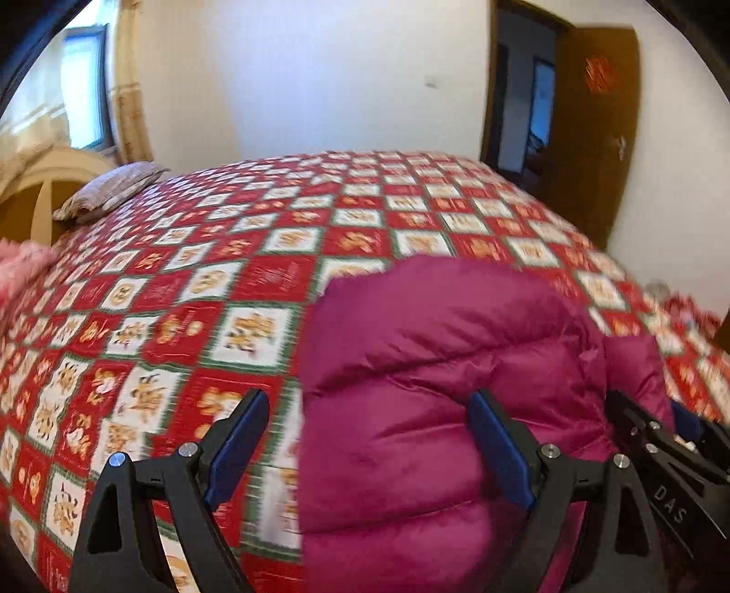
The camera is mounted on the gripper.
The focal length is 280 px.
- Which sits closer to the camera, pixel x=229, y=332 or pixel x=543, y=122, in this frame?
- Pixel x=229, y=332
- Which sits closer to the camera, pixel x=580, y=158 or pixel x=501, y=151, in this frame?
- Pixel x=580, y=158
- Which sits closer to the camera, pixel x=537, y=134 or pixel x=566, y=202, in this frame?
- Pixel x=566, y=202
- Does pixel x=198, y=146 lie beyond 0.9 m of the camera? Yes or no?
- Yes
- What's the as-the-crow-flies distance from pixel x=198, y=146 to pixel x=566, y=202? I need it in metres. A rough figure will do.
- 3.1 m
